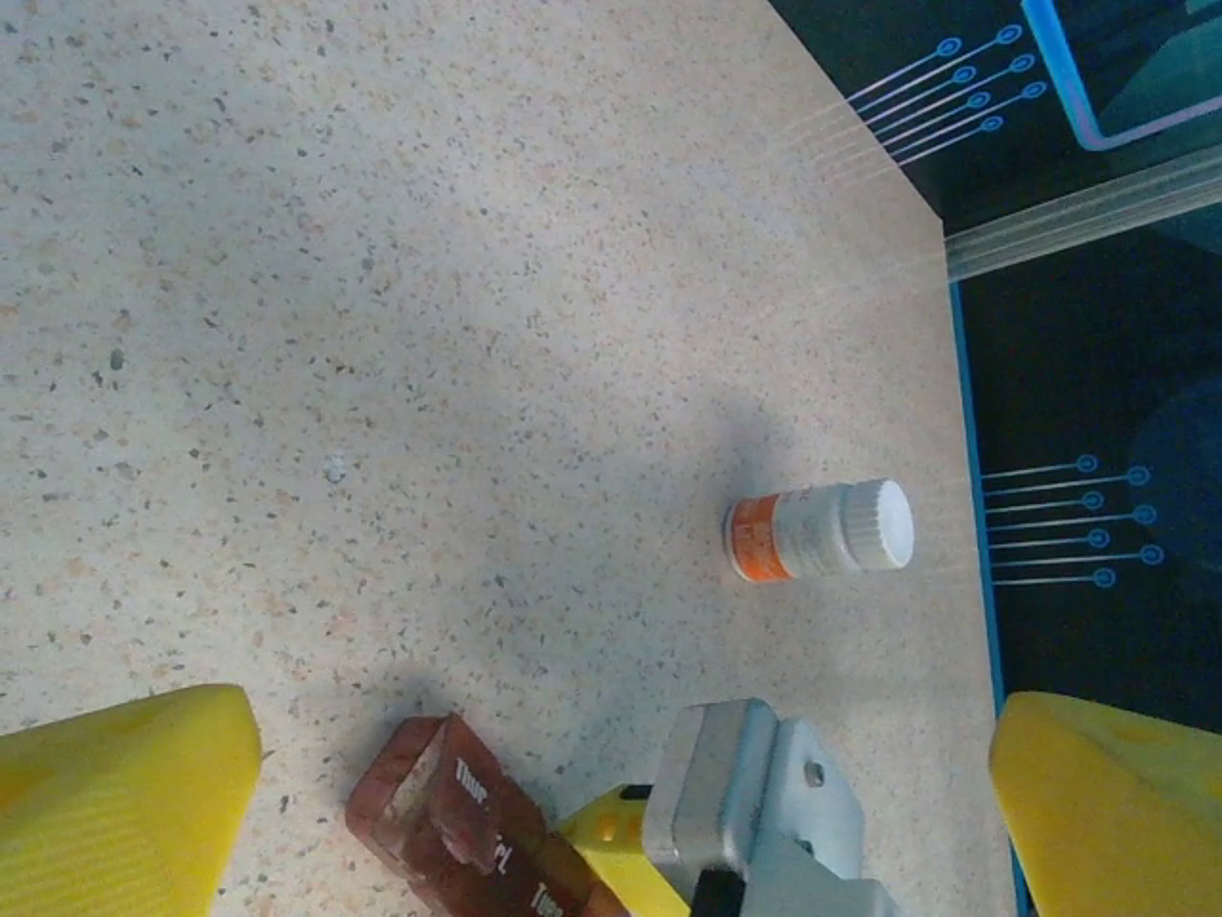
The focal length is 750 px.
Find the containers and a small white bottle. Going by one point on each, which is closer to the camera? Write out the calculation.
Containers: pixel (440, 810), depth ≈ 20.9 cm
Small white bottle: pixel (821, 530), depth ≈ 34.4 cm
Compare the depths: 20.9 < 34.4
Answer: containers
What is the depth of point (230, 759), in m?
0.089
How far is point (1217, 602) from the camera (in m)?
0.624
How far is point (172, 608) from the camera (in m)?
0.188
